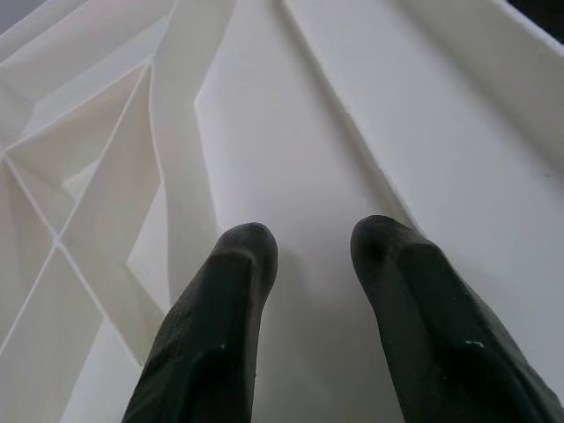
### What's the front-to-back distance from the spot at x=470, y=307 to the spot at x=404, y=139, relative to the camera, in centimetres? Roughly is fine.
6

